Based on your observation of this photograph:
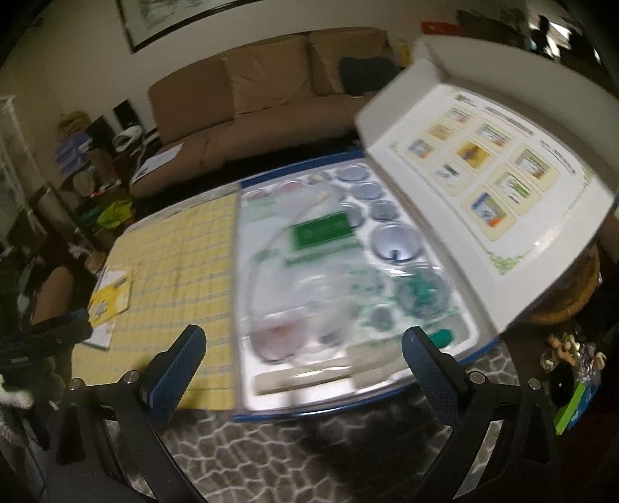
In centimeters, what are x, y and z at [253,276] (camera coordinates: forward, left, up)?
(30.4, 6.4, -2.4)

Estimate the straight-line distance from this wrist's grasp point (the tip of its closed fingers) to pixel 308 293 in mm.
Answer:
144

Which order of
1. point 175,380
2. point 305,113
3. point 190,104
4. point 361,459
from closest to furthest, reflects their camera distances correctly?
point 175,380, point 361,459, point 305,113, point 190,104

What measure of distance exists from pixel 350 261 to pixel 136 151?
1497 millimetres

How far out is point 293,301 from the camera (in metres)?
0.271

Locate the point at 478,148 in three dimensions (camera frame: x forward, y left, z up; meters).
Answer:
(0.250, -0.249, 0.155)

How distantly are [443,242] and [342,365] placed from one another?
19.3cm

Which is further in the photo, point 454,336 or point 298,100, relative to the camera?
point 298,100

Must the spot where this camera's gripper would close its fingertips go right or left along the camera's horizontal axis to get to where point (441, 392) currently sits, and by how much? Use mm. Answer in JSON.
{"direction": "right", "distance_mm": 47}

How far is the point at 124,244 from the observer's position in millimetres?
620

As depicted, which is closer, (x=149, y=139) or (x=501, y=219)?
(x=501, y=219)

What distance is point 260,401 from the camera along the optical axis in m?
0.208

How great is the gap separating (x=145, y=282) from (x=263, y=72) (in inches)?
53.65

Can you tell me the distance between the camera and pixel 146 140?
1.201 meters

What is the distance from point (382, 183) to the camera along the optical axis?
1.311 feet

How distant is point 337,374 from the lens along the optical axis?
0.704 ft

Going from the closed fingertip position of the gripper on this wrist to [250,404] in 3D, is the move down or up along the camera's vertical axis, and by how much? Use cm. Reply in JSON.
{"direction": "down", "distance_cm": 11.4}

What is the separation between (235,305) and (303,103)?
51.77 inches

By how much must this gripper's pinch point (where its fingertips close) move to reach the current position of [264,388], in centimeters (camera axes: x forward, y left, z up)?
(8.7, 4.1, -9.6)

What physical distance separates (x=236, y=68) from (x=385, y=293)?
5.112ft

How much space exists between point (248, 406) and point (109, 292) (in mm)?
543

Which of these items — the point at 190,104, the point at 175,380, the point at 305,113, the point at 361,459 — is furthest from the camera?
the point at 190,104

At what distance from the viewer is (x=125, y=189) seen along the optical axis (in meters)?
1.084

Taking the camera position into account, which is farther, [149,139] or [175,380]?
[149,139]

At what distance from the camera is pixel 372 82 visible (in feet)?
3.760

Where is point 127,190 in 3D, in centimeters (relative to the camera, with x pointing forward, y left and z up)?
(108.5, 103.3, 39.2)

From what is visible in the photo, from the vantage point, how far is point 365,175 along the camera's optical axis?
422mm
